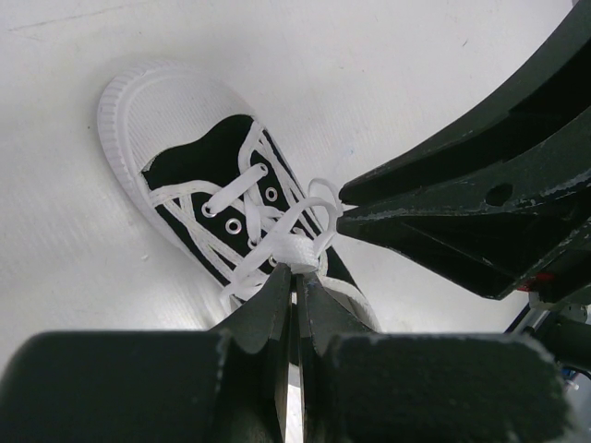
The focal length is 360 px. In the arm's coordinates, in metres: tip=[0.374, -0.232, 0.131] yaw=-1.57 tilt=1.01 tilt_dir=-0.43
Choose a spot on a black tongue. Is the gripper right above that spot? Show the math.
Black tongue: pixel (208, 159)
Where the gripper would land: (240, 259)
Error right in the image ≈ -0.011 m
Error up in the image ≈ 0.055 m
Image right, in the arm's axes = (cos(yaw), sin(yaw)) = (cos(-1.57), sin(-1.57)) = (0.001, -1.000)
Image up, in the arm's axes = (-sin(yaw), cos(yaw)) = (1.000, 0.001)
Move = error right × image right + error up × image up = -0.011 × (0.001, -1.000) + 0.055 × (1.000, 0.001) = (0.055, 0.011) m
New position = tip + move = (0.374, -0.232) + (0.055, 0.011) = (0.429, -0.221) m
Length of the move = √(0.055² + 0.011²) = 0.056 m
Lined up (within 0.02 m)? 0.056 ≥ 0.02, so no
